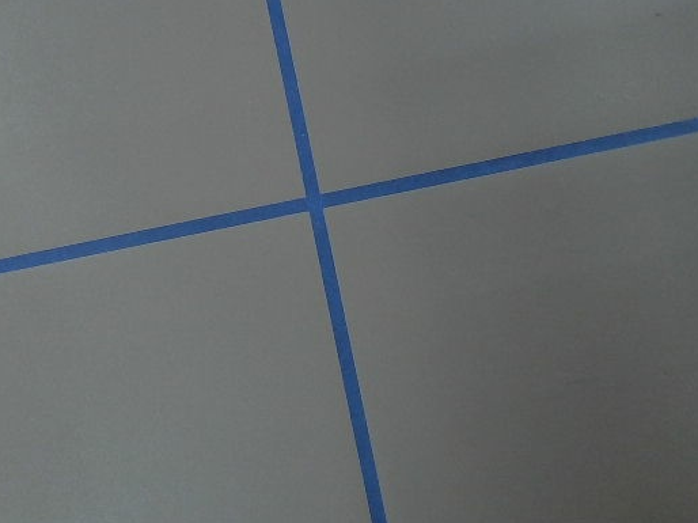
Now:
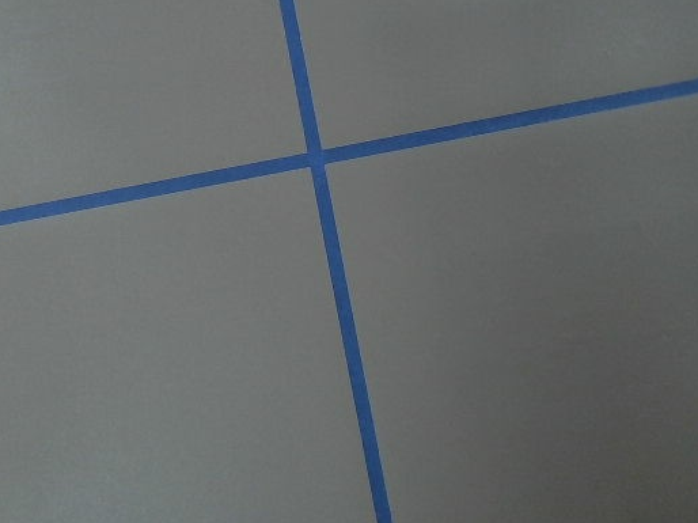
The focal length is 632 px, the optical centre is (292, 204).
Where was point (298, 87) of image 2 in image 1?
[295, 133]
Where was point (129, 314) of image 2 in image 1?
[132, 359]
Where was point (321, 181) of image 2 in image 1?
[319, 224]
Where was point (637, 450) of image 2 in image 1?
[637, 488]
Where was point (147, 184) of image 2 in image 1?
[148, 229]
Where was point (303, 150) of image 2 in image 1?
[302, 194]
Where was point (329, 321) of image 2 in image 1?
[330, 363]
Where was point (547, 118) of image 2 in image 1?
[542, 160]
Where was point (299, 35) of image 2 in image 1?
[296, 82]
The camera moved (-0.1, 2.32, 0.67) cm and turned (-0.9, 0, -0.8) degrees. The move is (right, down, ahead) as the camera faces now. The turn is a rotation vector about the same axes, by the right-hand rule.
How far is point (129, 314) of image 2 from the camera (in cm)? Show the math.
Same point in image 1: (132, 359)
Lens distortion: small
Corrected for the turn = (132, 359) rotated by (0.9, 0, 0.8) degrees = (131, 346)
Parallax in y = 346 - 314 = 32 px
Pixels from centre = 346 - 204 = 142 px
Depth = (focal length · move down - pixels from centre · move ahead) / parallax = (632 · 2.32 - 142 · 0.67) / 32 = (1466.24 - 95.14) / 32 = 1371.1 / 32 = 42.8 cm
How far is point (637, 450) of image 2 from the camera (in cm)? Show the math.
Same point in image 1: (637, 488)
Lens distortion: small
Corrected for the turn = (637, 488) rotated by (0.9, 0, 0.8) degrees = (631, 481)
Parallax in y = 481 - 450 = 31 px
Pixels from centre = 481 - 204 = 277 px
Depth = (focal length · move down - pixels from centre · move ahead) / parallax = (632 · 2.32 - 277 · 0.67) / 31 = (1466.24 - 185.59) / 31 = 1280.65 / 31 = 41.3 cm
